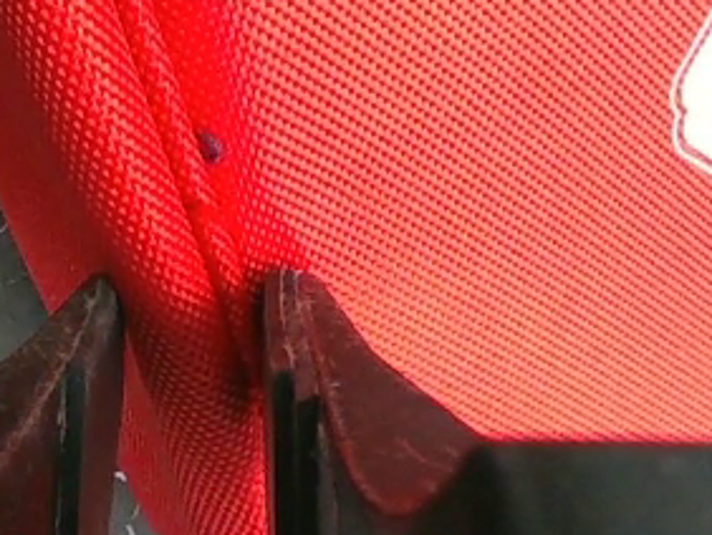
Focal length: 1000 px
The surface at column 258, row 321: less than 30 centimeters from camera? Yes.
In this picture, how far from the camera is the surface at column 337, row 258? 14.9 centimeters.
Measure the surface at column 458, row 41 to the surface at column 170, row 488, straight line. 8.0 centimeters.
How far apart, point to point, are the surface at column 258, row 321 and the surface at column 236, row 215? 1.6 centimeters.
